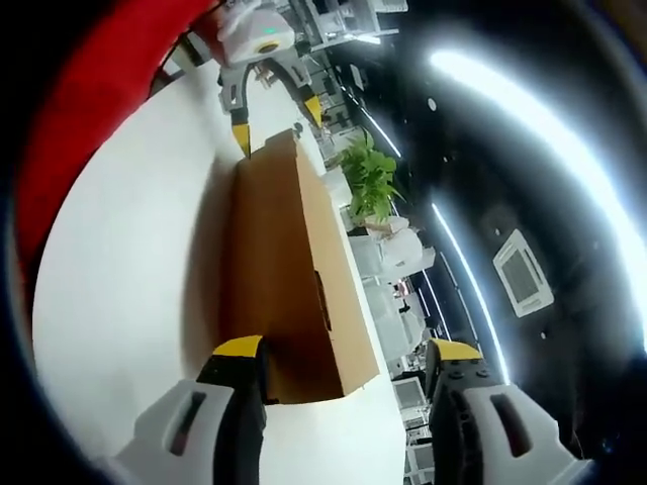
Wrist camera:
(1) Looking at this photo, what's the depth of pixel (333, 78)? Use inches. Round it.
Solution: 161in
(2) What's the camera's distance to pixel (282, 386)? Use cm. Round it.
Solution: 11cm
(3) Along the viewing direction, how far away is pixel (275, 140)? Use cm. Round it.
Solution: 25cm
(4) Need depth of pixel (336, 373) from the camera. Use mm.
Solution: 103mm
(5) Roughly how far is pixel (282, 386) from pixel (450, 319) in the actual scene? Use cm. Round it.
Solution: 495cm
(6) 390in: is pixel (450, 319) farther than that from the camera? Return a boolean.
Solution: false
